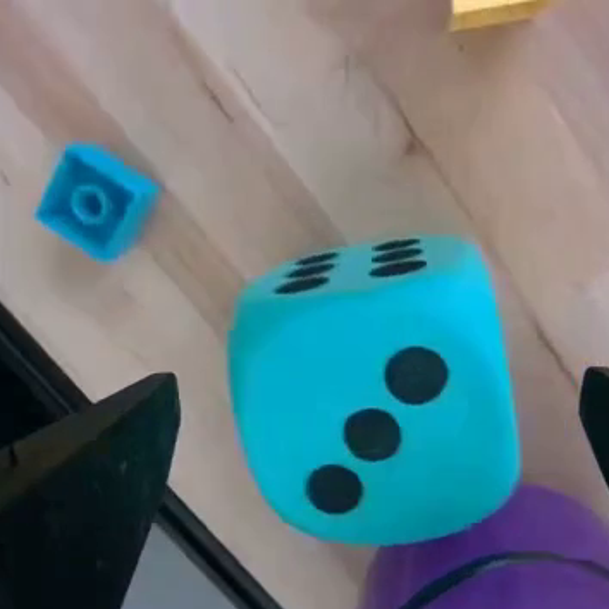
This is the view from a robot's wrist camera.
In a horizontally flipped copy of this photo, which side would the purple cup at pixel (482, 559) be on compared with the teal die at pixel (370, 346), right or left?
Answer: left
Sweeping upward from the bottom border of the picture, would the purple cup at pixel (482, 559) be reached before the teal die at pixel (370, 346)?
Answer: yes
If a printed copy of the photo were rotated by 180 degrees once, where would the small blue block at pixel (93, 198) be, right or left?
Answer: right
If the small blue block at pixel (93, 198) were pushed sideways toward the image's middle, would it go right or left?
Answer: right
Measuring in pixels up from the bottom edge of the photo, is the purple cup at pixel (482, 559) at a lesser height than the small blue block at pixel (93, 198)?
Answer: yes
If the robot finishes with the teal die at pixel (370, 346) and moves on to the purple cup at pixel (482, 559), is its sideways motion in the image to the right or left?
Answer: right
